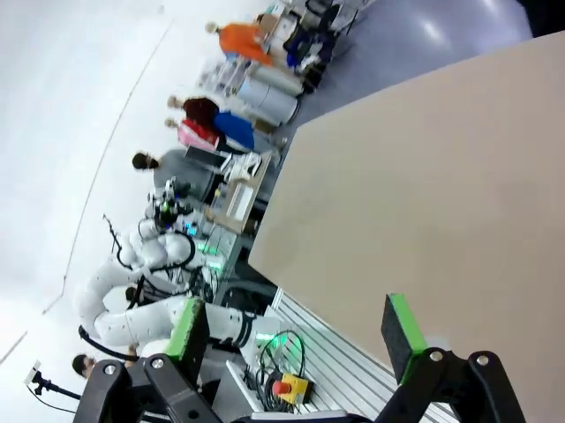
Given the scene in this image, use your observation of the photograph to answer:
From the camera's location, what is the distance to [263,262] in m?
1.100

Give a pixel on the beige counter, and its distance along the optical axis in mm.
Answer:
(440, 193), 499 mm

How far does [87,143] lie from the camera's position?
12.315ft

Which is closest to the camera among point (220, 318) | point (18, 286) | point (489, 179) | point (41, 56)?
point (489, 179)

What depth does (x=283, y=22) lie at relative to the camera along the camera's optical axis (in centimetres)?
365.1

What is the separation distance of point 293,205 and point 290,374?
0.531m

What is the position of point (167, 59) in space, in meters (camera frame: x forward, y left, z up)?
(3.956, 1.647, 2.245)

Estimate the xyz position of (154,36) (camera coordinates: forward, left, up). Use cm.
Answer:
(381.1, 183.8, 259.2)

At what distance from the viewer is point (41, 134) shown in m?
3.454

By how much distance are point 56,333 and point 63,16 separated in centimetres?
459.2

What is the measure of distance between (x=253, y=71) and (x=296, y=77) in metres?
0.564

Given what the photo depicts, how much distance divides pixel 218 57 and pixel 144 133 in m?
1.529

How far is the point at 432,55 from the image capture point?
6.540 ft

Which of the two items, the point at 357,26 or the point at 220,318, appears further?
the point at 357,26

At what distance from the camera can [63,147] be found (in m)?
3.622

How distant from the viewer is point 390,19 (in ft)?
8.865

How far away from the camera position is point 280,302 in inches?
47.03

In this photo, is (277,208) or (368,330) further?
(277,208)
